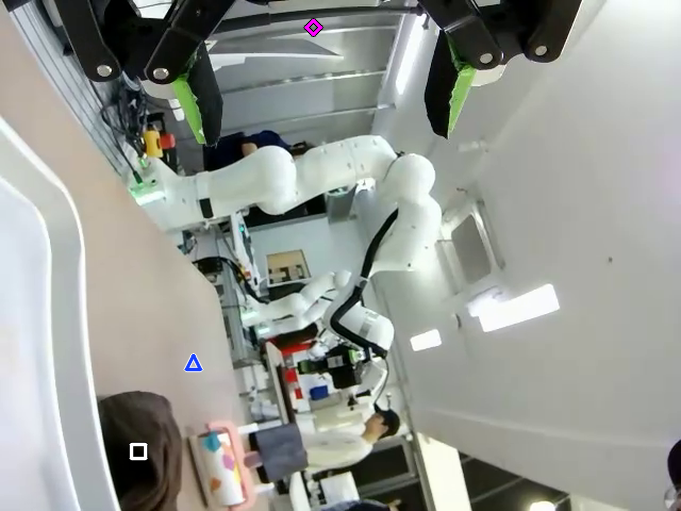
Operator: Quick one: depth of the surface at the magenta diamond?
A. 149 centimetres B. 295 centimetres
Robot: B
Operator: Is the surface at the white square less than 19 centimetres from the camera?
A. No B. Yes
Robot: A
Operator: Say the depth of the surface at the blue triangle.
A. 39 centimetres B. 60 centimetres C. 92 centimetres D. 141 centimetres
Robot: B
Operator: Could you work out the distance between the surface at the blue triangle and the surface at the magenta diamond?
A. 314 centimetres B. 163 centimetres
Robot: A
